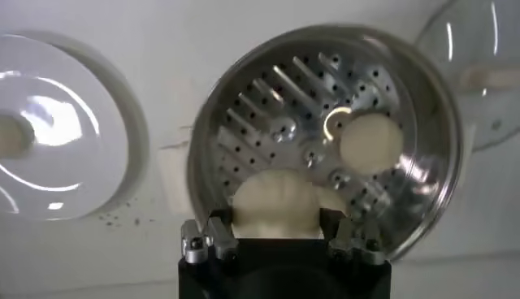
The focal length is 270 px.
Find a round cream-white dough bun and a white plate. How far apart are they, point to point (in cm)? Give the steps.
Round cream-white dough bun: at (372, 139), depth ≈ 30.8 cm
White plate: at (60, 179), depth ≈ 49.3 cm
Offset across the image ≈ 51.0 cm
Depth offset = 49.3 - 30.8 = 18.5 cm
Straight-line distance = √(offset across the image² + depth offset²) = √(51.0² + 18.5²) = 54.3 cm
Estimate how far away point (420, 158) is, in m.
0.347
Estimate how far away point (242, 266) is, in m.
0.142
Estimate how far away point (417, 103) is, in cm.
32.7
